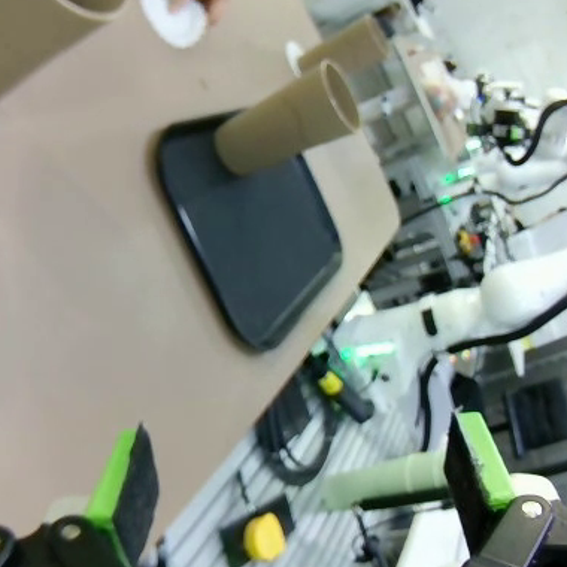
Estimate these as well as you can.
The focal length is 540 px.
length of the cup at (312, 112) ... 17cm
